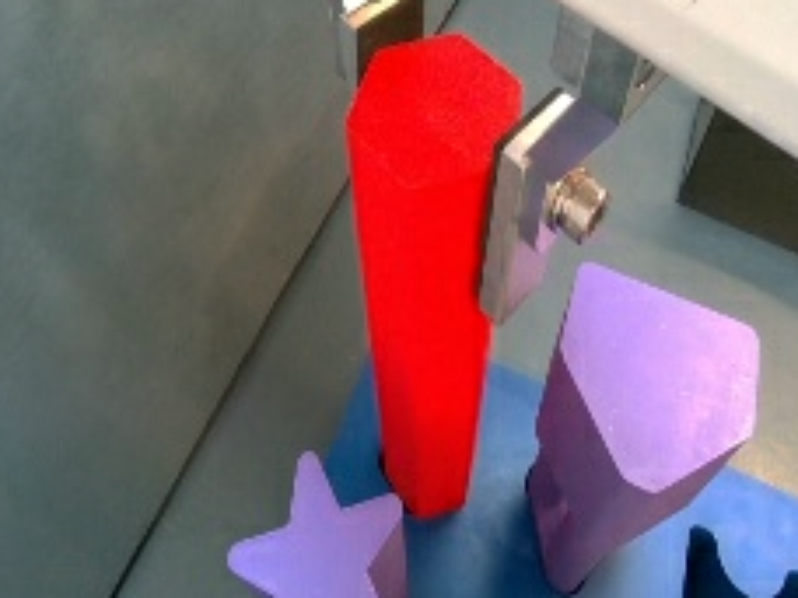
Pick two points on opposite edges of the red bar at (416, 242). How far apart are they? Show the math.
True size ≈ 13.2 cm
Edges: (386, 468), (444, 35)
Size in the image = √((444 - 386)² + (468 - 35)²) = 437 px
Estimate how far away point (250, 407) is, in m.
0.32
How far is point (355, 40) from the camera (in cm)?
12.7
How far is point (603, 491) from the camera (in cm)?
15.0
